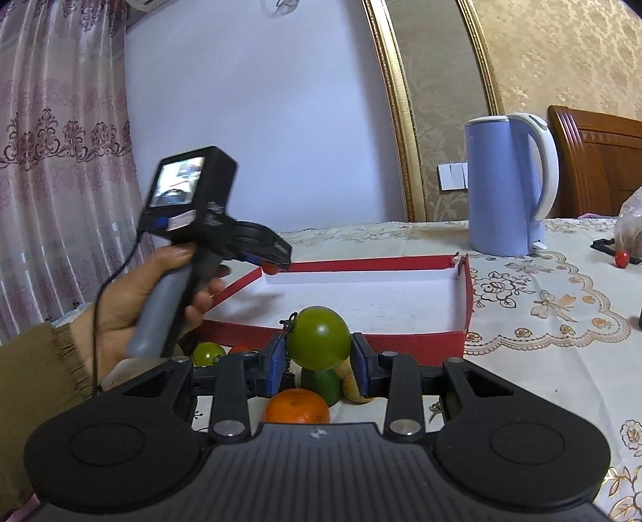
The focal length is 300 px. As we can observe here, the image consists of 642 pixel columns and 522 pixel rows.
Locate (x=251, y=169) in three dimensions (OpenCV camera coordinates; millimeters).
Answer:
(-270, -404, 1163)

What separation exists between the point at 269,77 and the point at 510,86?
3.085ft

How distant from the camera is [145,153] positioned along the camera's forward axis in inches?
48.93

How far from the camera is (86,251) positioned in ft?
3.338

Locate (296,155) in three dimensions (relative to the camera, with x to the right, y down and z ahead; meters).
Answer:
(-0.082, -0.435, 1.109)

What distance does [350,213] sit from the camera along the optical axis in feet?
3.722

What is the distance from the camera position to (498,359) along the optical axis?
0.213 metres

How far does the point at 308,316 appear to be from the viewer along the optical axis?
135 mm

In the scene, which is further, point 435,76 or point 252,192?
point 252,192

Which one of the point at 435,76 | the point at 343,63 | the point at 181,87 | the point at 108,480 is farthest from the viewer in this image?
the point at 181,87

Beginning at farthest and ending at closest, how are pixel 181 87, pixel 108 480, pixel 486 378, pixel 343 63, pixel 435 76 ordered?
pixel 181 87 > pixel 343 63 > pixel 435 76 > pixel 486 378 > pixel 108 480

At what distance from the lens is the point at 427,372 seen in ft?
0.290

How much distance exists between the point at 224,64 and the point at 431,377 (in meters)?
1.384

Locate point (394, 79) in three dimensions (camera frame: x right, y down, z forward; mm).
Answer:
(259, -631, 840)

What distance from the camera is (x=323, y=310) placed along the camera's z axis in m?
0.137

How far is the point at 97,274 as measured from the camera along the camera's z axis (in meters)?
1.074

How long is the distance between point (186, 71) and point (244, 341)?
4.442 feet

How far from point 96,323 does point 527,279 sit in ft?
1.577

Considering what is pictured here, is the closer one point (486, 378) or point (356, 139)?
point (486, 378)

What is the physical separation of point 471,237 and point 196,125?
1193 millimetres

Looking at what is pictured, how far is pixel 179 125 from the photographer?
1162mm

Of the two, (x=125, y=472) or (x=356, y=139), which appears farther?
(x=356, y=139)

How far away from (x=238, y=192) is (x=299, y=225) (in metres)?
0.297
